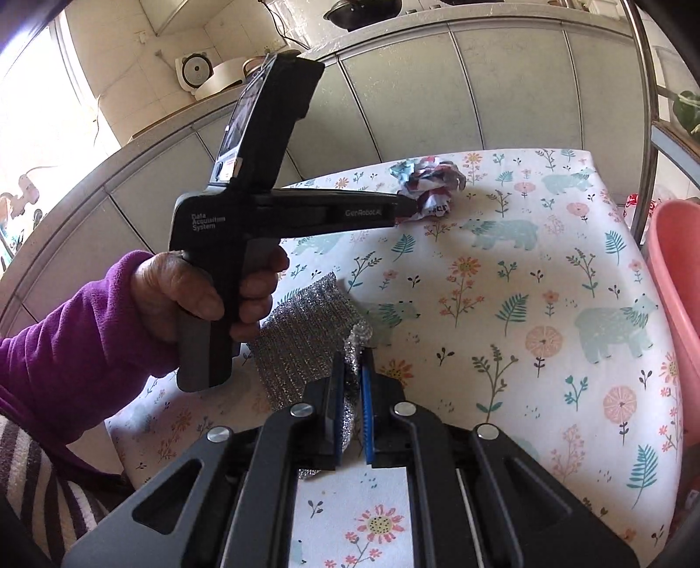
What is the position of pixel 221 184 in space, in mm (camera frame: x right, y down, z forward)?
(-67, -54, 119)

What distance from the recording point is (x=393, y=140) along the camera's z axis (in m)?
0.87

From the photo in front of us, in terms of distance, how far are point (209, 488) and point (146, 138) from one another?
32.76 inches

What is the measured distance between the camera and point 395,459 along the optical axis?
0.07 m

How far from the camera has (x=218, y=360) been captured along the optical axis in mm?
160

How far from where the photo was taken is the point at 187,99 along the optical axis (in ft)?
3.33

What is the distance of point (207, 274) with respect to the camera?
128 millimetres

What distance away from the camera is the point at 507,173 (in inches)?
9.09

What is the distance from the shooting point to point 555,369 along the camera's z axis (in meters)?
0.10

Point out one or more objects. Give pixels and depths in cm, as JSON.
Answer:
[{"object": "wrapper", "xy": [431, 187], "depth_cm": 20.4}, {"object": "silver scouring cloth", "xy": [302, 337], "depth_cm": 18.3}]

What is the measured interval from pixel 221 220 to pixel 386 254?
14.1 centimetres

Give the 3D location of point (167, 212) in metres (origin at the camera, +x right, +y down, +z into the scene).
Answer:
(-0.514, -0.215, 0.602)

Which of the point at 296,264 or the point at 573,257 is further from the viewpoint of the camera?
the point at 296,264

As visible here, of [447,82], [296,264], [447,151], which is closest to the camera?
[296,264]

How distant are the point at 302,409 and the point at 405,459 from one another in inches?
1.43

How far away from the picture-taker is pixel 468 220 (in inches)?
8.24

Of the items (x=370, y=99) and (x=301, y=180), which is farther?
(x=301, y=180)

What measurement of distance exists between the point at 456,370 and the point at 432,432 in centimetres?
7.3
